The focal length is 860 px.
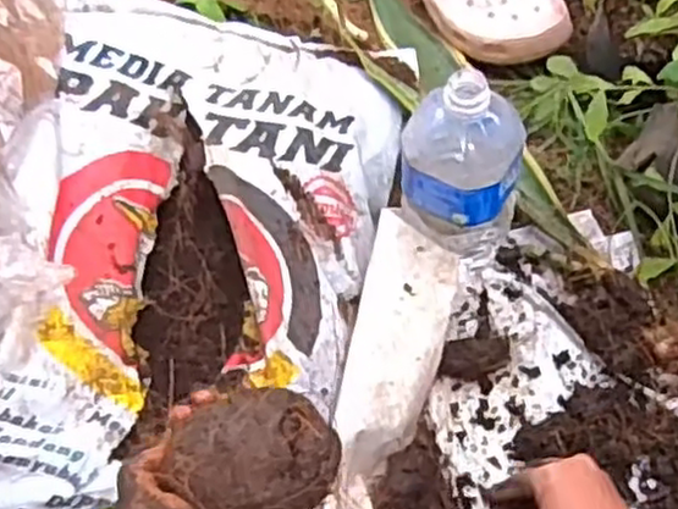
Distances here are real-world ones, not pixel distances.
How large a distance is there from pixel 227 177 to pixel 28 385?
0.683 feet

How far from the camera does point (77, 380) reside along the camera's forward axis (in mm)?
595

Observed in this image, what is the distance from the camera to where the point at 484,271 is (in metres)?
0.73

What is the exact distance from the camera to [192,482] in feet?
1.32

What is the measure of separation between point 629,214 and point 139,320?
0.41 meters

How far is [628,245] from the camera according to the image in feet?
2.36

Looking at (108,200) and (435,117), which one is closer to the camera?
(435,117)

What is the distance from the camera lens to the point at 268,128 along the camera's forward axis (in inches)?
28.07

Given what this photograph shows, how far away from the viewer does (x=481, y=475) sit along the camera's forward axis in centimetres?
66.6

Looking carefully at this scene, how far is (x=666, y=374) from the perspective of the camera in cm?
66.8

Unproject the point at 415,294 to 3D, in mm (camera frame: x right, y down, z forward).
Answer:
(60, 30, 658)

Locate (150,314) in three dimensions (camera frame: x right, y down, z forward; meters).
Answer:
(-0.142, 0.045, 0.687)

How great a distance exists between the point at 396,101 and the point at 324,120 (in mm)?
84

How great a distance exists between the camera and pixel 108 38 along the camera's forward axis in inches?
28.67

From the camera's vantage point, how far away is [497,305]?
720 millimetres

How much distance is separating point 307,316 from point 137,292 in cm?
13.0

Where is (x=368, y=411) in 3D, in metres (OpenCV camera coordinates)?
(0.023, 0.114, 0.637)

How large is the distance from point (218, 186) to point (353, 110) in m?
0.15

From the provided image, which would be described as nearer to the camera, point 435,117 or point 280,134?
point 435,117

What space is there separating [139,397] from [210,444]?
22.1 centimetres
